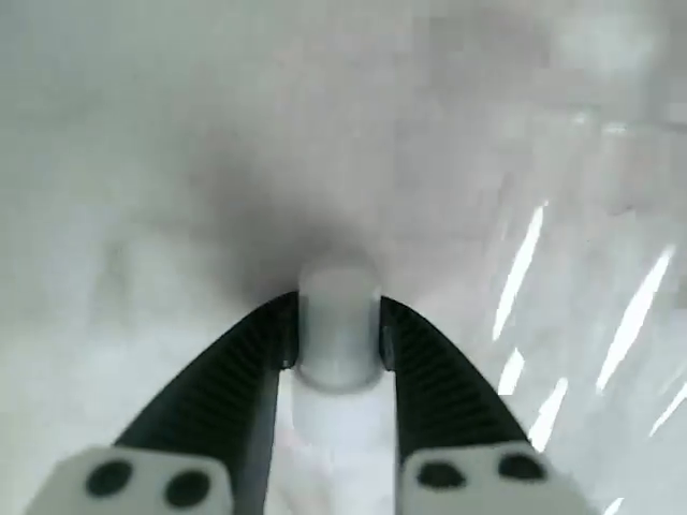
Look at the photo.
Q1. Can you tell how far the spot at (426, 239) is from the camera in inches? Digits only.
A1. 5.7

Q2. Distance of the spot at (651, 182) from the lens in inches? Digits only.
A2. 5.8

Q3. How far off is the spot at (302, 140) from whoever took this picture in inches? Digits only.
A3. 5.1

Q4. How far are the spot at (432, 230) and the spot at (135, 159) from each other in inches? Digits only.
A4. 3.3

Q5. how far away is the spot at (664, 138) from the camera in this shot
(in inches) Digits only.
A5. 5.6

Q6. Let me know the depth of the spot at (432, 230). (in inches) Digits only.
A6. 5.6

